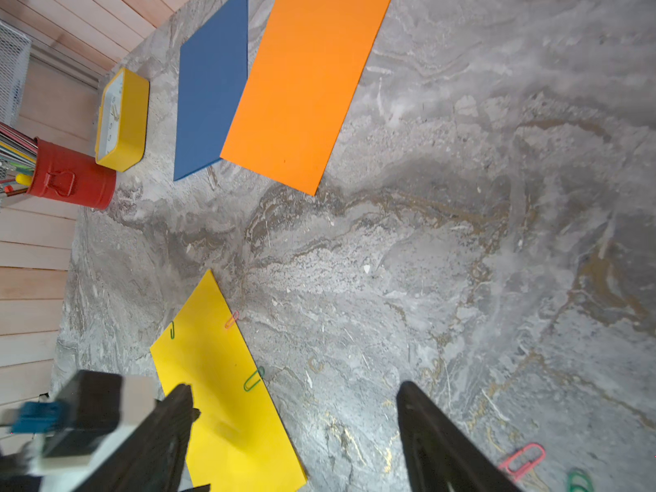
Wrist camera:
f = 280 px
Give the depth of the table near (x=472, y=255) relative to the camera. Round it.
19 cm.
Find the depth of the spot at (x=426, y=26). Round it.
22 cm.
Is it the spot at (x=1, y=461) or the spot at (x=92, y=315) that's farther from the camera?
The spot at (x=92, y=315).
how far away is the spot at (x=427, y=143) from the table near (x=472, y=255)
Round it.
8 cm.
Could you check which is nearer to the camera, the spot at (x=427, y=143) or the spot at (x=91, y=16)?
The spot at (x=427, y=143).
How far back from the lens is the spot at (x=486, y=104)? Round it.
19 cm.
